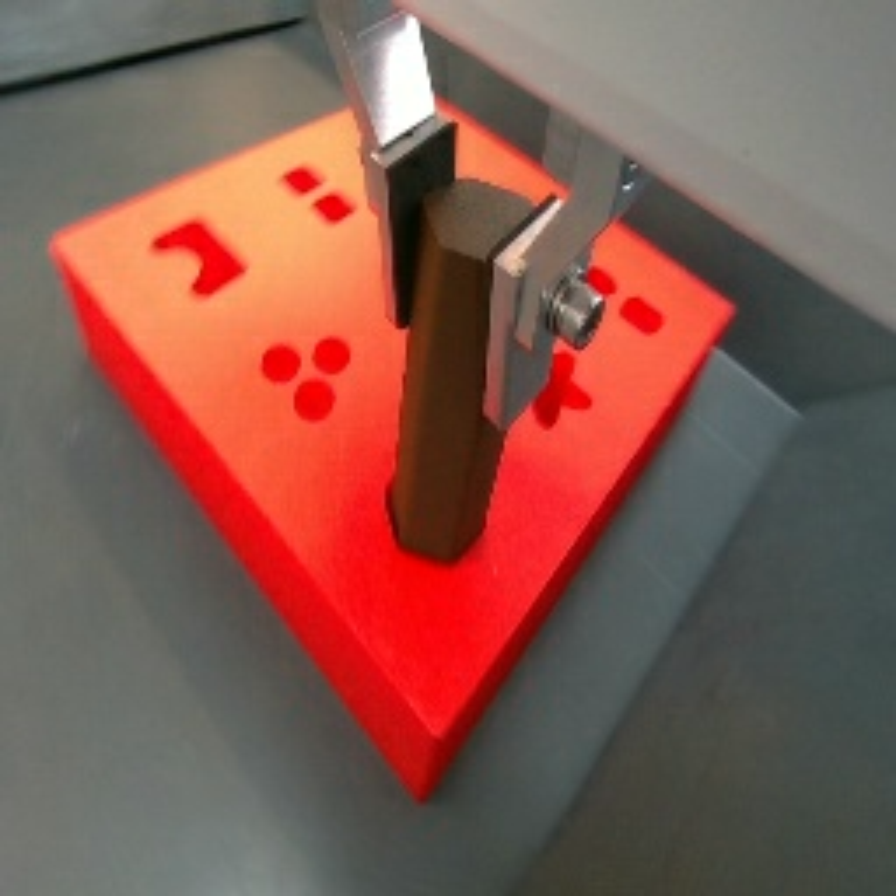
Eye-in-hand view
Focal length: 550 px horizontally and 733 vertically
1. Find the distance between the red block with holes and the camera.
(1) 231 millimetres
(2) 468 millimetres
1
